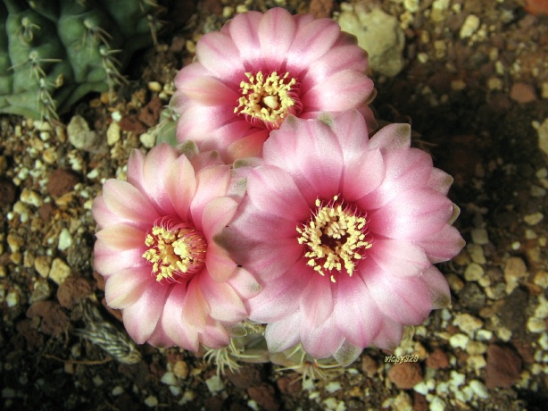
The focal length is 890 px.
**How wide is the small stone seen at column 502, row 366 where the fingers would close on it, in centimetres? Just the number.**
1.0

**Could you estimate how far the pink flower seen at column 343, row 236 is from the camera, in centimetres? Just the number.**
19.6

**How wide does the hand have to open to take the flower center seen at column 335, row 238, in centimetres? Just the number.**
1.6

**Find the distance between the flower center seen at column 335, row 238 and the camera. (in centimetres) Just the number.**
19.4

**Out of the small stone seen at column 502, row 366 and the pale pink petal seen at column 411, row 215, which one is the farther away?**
small stone

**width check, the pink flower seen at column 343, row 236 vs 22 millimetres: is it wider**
yep

